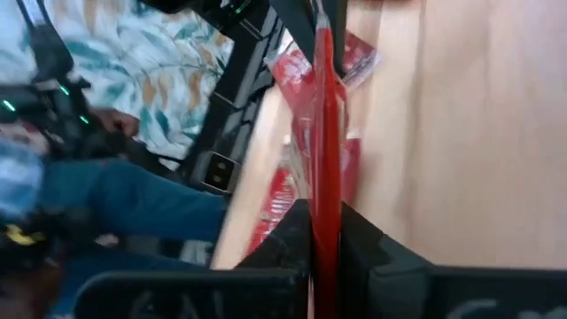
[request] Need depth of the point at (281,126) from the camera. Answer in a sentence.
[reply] From the lens, the point at (281,126) is about 357 mm away.
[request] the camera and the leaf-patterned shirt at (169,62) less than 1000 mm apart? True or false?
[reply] false
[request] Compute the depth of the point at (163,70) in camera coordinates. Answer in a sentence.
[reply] From the lens, the point at (163,70) is about 2081 mm away.
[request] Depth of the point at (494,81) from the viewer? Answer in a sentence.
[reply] Relative to the camera, the point at (494,81) sits at a depth of 188 mm.
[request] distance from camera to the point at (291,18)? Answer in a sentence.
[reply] Looking through the camera, the point at (291,18) is about 117 mm away.
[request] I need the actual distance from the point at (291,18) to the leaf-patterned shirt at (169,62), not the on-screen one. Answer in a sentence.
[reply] The real-world distance between the point at (291,18) and the leaf-patterned shirt at (169,62) is approximately 2273 mm.
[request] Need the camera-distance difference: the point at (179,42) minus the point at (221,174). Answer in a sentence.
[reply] The range offset of the point at (179,42) beyond the point at (221,174) is 1809 mm.
